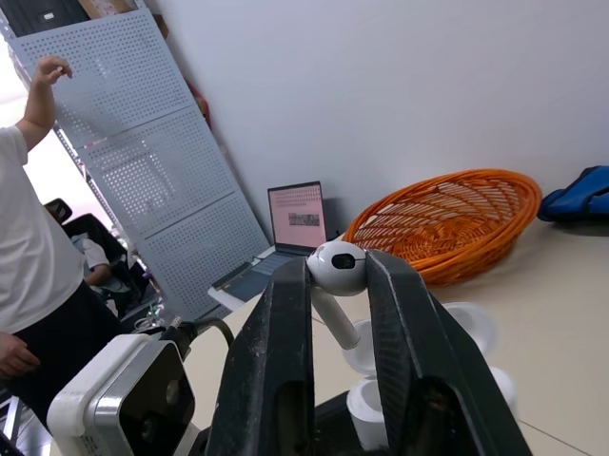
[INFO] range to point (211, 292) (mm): 1289
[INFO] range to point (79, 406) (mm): 119
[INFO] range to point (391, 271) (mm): 83
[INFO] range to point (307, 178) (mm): 1135
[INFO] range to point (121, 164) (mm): 1349
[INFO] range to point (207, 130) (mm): 1479
